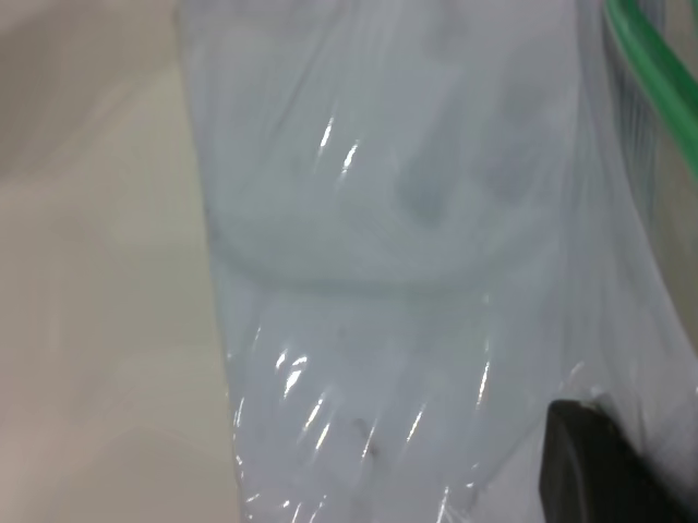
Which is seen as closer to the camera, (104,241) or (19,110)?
(104,241)

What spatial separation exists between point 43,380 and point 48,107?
159mm

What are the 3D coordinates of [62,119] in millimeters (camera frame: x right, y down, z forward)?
(-155, -82, 370)

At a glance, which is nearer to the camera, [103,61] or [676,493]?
[676,493]

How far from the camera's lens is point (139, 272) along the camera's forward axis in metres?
0.309

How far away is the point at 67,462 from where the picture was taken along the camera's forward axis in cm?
30.0

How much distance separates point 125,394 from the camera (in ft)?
0.960

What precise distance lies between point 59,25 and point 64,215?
12.8cm

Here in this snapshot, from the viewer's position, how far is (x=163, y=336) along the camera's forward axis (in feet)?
0.957

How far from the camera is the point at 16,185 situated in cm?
37.6

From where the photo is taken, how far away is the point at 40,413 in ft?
1.041

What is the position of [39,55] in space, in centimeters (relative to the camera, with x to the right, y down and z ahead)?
(-18.1, -12.7, 39.9)

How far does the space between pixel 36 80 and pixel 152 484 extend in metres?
0.255

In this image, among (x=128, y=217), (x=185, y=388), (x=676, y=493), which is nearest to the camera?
(x=676, y=493)

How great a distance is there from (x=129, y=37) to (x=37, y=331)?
0.162 meters

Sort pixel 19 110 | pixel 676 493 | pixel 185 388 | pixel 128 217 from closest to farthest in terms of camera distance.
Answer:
1. pixel 676 493
2. pixel 185 388
3. pixel 128 217
4. pixel 19 110

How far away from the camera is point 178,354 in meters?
0.285

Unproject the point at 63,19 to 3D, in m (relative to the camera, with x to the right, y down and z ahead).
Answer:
(-0.165, -0.147, 0.395)

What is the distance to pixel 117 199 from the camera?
33.0cm

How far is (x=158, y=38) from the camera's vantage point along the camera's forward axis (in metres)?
0.347

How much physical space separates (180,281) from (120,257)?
4.2cm

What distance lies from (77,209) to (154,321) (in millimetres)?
89

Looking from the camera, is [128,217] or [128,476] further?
[128,217]
